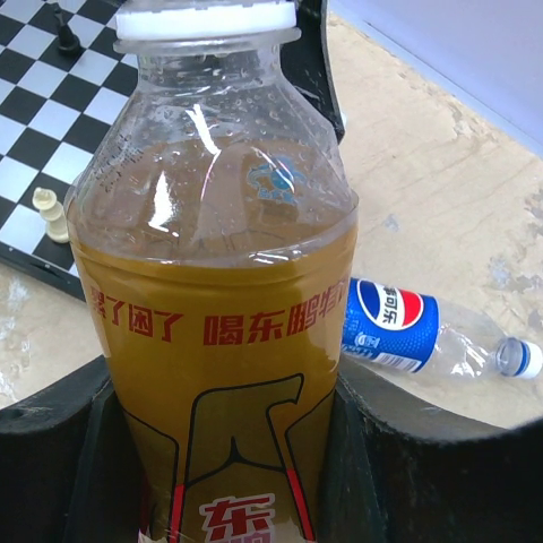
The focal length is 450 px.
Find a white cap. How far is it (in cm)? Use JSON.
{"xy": [143, 19], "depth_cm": 6.6}
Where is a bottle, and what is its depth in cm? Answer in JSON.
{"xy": [213, 204], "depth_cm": 6.8}
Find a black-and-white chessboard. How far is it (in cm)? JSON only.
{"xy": [7, 118], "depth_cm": 40.6}
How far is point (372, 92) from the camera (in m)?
0.47
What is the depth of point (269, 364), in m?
0.07
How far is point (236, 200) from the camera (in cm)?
6.8
